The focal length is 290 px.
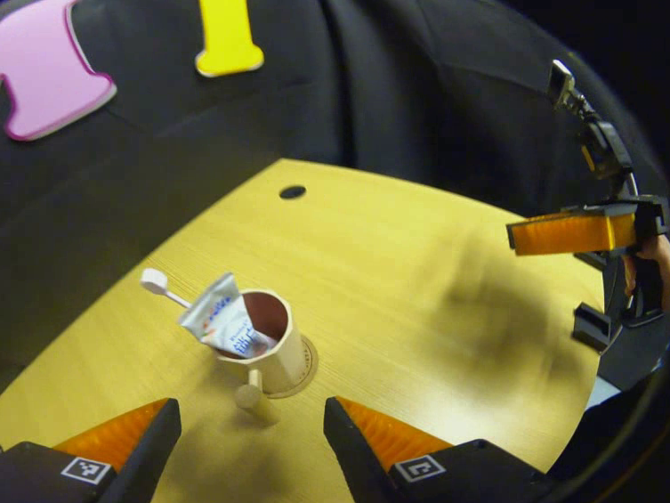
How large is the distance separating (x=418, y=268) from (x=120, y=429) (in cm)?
39.0

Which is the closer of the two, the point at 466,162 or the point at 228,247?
the point at 228,247

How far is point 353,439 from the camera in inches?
3.67

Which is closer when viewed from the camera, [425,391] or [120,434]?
[120,434]

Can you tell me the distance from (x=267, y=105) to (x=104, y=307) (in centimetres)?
52.8

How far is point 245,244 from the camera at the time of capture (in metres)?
0.444

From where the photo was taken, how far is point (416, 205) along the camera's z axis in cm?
51.7

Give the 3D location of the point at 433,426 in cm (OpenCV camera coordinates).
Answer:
(11.8, 19.1, 22.8)

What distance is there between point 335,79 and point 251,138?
1.074 ft

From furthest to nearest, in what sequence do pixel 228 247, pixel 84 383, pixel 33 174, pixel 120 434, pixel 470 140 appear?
pixel 470 140 > pixel 228 247 > pixel 84 383 > pixel 33 174 > pixel 120 434

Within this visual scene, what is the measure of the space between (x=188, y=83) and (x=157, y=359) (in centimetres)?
45.7

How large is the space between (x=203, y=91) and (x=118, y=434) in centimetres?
49.0

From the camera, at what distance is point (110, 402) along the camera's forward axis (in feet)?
0.729

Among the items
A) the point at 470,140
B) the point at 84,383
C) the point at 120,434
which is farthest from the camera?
the point at 470,140

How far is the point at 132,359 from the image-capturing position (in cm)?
27.6

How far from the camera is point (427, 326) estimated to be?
12.77 inches

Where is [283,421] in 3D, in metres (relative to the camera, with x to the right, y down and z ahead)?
(-0.040, 0.192, 0.235)

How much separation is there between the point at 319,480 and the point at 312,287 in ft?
0.875

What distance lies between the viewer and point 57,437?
0.155 m

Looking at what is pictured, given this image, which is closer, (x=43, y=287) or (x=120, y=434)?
(x=120, y=434)

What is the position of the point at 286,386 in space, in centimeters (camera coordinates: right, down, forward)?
(-4.1, 15.5, 25.6)

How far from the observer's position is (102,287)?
35.5cm

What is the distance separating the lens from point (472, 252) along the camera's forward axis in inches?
16.60
